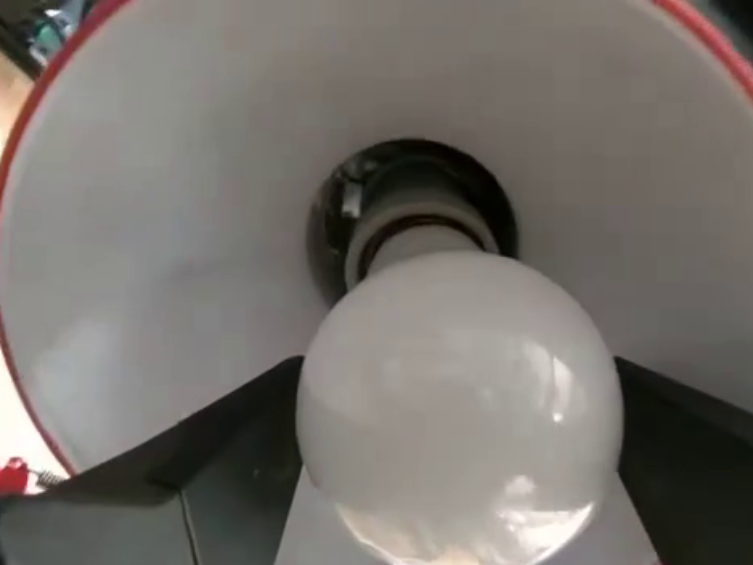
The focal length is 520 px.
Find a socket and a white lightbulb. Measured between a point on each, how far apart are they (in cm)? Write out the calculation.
Socket: pixel (416, 169), depth ≈ 11.7 cm
White lightbulb: pixel (451, 405), depth ≈ 7.6 cm
Difference in the image plane ≈ 4.4 cm
Depth difference = 11.7 − 7.6 = 4.1 cm
Total distance = √(difference in the image plane² + depth difference²) = √(4.4² + 4.1²) = 6.0 cm
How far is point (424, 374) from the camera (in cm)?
7.6
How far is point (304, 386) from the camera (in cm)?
8.5
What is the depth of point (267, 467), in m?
0.082
